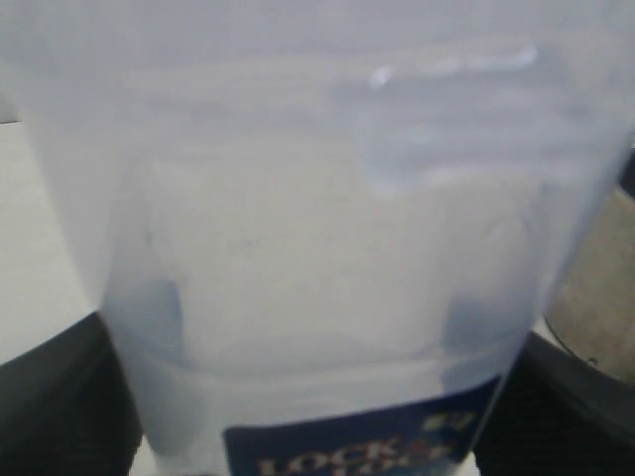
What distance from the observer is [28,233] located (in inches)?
10.44

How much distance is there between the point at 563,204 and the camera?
273 mm

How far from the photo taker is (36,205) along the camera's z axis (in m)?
0.286

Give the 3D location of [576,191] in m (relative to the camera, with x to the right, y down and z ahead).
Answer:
(0.147, -0.014, 0.278)

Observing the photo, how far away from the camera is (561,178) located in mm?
278

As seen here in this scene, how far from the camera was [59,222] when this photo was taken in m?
0.278

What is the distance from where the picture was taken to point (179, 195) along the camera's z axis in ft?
0.820

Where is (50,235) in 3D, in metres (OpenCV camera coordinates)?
(-0.143, 0.011, 0.265)

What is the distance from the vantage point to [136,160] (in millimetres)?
253

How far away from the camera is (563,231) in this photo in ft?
0.876

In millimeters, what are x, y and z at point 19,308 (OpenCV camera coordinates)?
(-134, 42, 223)

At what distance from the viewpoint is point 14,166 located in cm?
31.9
